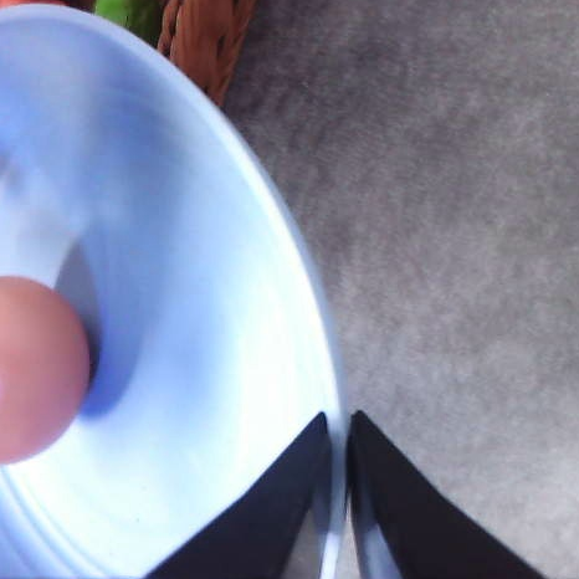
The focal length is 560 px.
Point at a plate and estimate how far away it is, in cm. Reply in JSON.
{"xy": [92, 177], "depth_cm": 16.6}
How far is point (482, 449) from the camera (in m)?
0.22
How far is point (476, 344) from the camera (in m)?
0.22
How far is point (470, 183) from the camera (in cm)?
21.8
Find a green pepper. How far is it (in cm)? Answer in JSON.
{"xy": [138, 14], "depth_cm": 26.6}
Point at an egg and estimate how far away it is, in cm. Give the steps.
Location: (9, 347)
Endpoints: (9, 277), (9, 462)
Apparent size = 462 - 277 = 185 px
Real size ≈ 5.7 cm
Depth = focal length · real size / apparent size = 560 · 5.7 / 185 = 17.3 cm
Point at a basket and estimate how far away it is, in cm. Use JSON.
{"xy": [201, 34], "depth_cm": 22.6}
